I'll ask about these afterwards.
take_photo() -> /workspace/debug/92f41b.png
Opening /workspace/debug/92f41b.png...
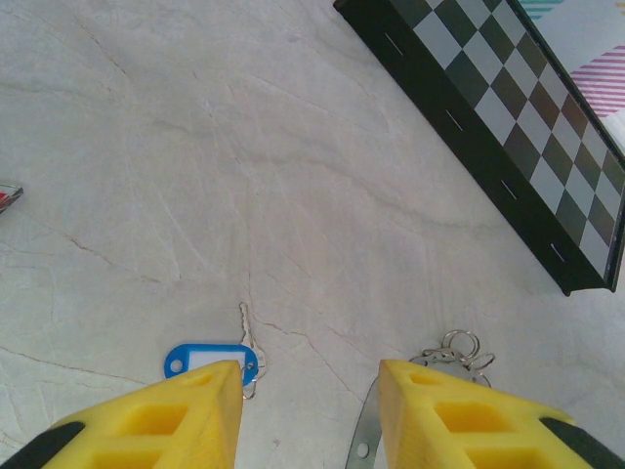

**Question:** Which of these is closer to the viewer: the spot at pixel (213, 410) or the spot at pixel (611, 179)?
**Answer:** The nearer one is the spot at pixel (213, 410).

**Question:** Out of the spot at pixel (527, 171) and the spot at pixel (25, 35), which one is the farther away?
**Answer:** The spot at pixel (527, 171) lies farther out.

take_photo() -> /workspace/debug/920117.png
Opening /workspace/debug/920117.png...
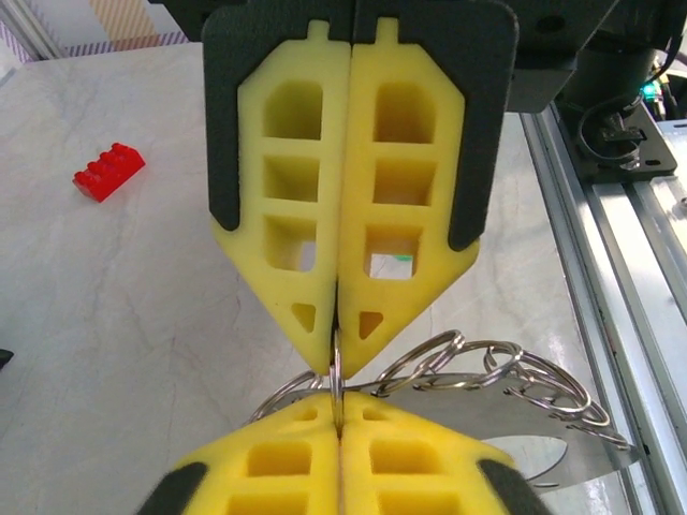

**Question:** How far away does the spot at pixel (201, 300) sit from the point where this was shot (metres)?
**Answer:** It's roughly 0.328 m from the lens.

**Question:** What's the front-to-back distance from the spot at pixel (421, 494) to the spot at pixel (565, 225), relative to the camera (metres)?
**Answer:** Estimated 0.262 m.

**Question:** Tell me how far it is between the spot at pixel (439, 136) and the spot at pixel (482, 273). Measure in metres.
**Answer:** approx 0.250 m

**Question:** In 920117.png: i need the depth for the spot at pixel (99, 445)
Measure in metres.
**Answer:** About 0.270 m.

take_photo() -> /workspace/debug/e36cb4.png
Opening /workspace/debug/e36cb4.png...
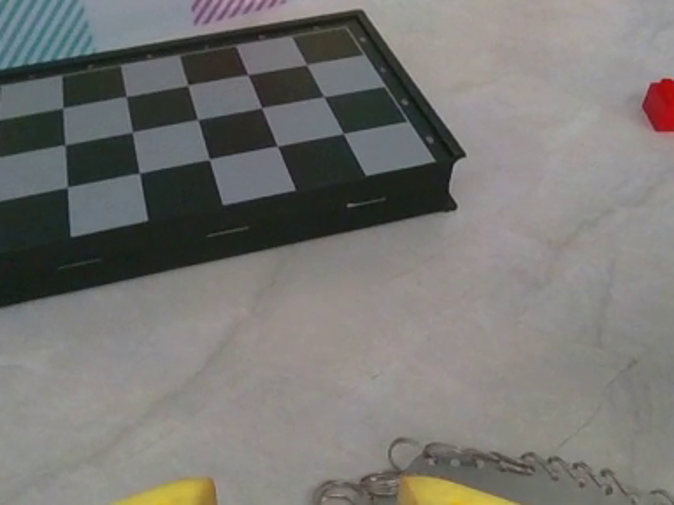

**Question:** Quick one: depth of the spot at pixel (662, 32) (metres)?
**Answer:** About 0.565 m.

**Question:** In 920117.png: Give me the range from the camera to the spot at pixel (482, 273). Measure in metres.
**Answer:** 0.303 m or so.

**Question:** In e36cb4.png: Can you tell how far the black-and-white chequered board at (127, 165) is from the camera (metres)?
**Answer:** About 0.384 m from the camera.

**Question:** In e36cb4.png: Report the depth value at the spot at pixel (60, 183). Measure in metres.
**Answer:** 0.373 m from the camera.

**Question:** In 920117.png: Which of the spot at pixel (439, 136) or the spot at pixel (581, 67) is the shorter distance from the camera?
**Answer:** Looks like the spot at pixel (439, 136).

